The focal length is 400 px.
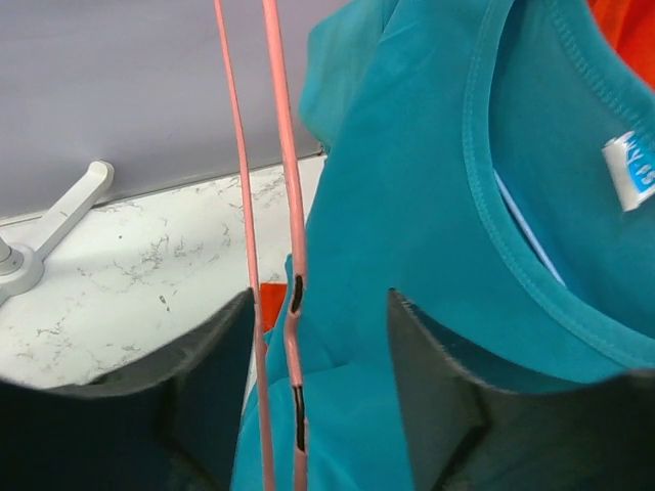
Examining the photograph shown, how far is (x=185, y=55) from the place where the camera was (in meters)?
0.505

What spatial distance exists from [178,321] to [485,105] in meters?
0.418

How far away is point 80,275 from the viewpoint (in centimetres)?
49.3

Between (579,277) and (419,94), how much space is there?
141 millimetres

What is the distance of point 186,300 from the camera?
1.647 feet

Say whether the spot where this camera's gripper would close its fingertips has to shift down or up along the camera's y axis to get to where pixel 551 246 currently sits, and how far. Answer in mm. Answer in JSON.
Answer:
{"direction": "up", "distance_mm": 21}

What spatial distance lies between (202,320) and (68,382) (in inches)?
5.94

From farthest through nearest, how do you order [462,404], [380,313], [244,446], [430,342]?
1. [244,446]
2. [380,313]
3. [430,342]
4. [462,404]

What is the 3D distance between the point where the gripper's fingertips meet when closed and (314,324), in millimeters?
325

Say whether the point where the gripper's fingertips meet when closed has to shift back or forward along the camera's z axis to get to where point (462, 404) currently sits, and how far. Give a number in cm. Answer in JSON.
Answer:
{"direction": "back", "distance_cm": 7.9}

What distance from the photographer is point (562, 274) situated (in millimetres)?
186

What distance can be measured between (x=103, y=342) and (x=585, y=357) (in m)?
0.468

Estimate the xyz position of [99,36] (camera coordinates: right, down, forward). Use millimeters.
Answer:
(-252, -235, 441)

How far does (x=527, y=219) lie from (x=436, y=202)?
0.058 metres

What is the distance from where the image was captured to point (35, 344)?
0.438m

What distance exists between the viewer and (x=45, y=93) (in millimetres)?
464

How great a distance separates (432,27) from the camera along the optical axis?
226 millimetres

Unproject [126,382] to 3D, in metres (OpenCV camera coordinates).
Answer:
(-0.035, 0.024, 0.070)

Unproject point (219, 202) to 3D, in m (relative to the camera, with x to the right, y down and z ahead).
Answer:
(-0.159, -0.067, 0.600)

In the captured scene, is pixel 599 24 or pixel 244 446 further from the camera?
pixel 244 446

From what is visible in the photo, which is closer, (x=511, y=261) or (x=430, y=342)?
(x=430, y=342)

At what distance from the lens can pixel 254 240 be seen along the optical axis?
1.845 feet

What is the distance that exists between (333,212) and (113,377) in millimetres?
292

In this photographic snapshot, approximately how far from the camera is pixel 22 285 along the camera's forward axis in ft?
1.511

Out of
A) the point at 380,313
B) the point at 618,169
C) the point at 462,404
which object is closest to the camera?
the point at 462,404

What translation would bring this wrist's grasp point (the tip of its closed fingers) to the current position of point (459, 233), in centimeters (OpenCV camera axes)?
(7.9, -2.8, 8.2)

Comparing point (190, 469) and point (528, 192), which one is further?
point (528, 192)
